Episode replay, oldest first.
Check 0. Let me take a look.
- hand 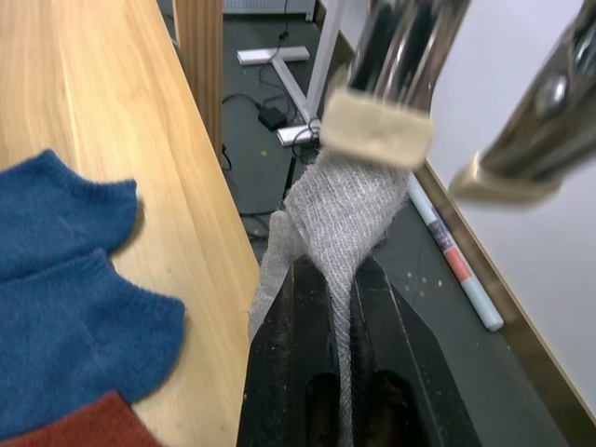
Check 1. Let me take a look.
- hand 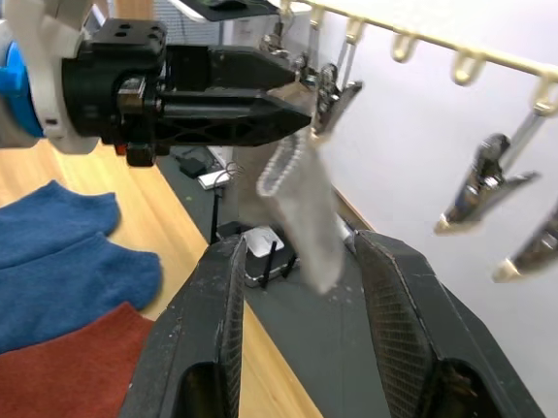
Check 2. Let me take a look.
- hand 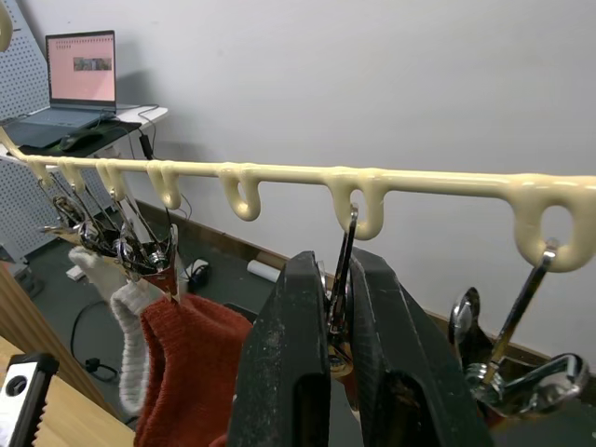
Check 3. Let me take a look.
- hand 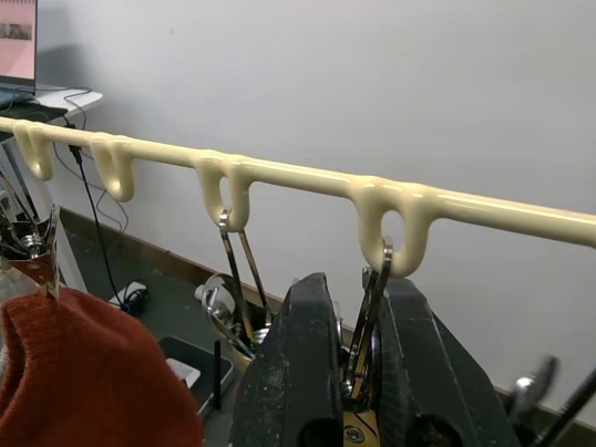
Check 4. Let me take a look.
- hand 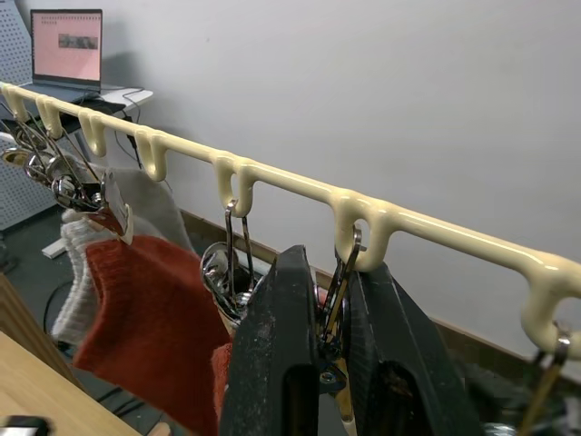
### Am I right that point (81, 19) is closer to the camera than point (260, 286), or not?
nope

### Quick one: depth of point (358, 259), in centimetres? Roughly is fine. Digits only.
8

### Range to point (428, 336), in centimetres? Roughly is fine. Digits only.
7

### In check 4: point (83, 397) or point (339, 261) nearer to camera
point (339, 261)

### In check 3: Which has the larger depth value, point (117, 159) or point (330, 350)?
point (117, 159)

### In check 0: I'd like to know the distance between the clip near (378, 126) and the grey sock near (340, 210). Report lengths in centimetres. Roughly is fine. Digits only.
2

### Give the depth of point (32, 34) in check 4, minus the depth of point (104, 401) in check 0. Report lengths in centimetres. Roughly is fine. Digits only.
94

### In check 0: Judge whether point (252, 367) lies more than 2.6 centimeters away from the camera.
yep

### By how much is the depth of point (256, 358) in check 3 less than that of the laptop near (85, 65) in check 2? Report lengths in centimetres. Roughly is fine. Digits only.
102

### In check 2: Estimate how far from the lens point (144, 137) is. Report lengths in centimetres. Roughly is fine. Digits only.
98

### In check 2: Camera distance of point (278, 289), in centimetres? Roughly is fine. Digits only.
8

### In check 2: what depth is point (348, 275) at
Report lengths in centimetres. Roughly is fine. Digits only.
9

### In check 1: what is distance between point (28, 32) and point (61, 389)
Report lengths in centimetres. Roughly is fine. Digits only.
25

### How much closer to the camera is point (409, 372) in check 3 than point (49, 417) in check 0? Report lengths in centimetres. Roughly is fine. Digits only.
11

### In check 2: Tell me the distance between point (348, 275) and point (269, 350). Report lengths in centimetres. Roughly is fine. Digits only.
3

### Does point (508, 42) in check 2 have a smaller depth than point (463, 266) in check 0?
yep

